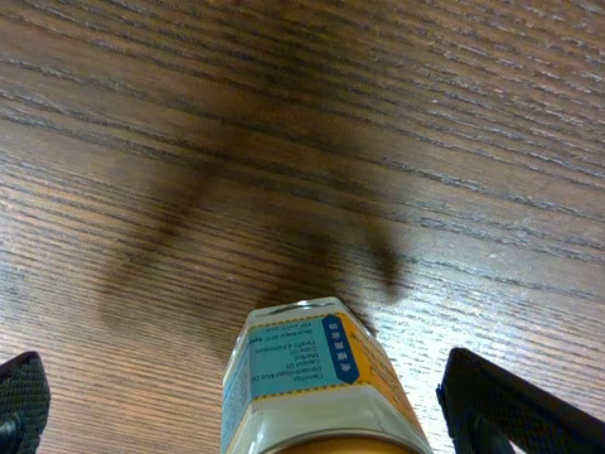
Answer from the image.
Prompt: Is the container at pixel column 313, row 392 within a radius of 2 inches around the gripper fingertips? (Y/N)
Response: Y

